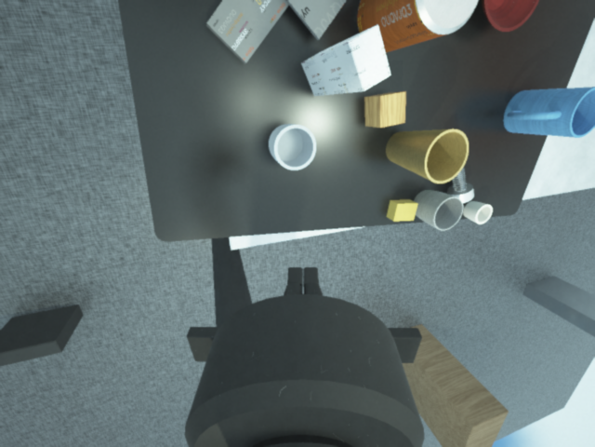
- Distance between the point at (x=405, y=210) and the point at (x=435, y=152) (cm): 10.3
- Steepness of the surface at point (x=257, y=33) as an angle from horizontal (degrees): 0
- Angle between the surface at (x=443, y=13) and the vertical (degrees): 90
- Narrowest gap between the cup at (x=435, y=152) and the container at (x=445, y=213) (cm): 6.3
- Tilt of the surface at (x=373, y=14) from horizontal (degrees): 90
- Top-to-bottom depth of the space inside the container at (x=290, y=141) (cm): 3.7
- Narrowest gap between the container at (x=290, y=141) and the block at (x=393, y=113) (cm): 9.2
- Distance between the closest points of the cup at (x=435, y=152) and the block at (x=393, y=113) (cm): 1.8
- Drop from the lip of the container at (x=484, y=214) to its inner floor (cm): 2.5
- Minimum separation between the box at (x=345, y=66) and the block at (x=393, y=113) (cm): 4.9
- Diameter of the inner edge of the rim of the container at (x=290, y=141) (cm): 4.6
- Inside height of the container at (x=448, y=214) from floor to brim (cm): 4.7
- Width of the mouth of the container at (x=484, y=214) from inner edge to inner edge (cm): 3.1
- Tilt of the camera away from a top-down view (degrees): 29
